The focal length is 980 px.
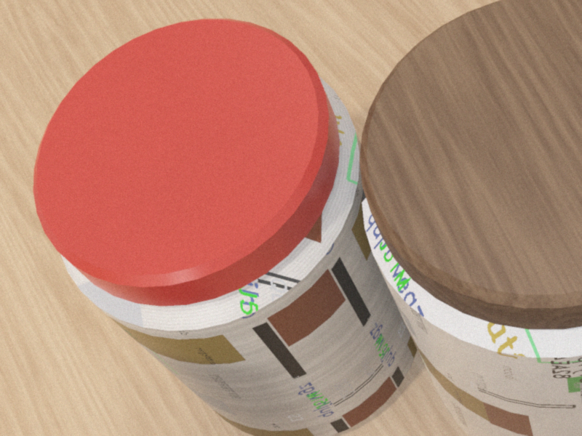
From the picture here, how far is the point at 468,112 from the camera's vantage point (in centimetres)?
21.3

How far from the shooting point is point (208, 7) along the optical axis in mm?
424

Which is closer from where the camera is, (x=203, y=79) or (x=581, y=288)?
(x=581, y=288)

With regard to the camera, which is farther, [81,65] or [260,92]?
[81,65]

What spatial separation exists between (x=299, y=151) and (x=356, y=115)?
0.154 metres

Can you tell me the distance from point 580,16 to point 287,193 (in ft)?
0.248

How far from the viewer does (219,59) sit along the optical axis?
0.244m

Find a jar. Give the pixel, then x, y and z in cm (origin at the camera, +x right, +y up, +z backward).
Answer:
(226, 225), at (-1.4, -0.2, -22.0)

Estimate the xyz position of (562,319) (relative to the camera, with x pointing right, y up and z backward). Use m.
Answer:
(0.053, -0.020, -0.194)

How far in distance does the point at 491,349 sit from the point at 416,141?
4.7 cm

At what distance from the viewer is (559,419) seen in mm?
240

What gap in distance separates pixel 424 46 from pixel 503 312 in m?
0.066

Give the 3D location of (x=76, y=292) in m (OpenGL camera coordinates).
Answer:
(-0.081, -0.028, -0.372)

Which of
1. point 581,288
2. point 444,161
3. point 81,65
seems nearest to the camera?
point 581,288

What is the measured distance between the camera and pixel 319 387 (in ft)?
0.913

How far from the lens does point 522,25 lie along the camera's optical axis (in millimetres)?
220

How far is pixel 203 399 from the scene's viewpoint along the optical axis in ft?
0.985

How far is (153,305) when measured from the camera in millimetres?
234
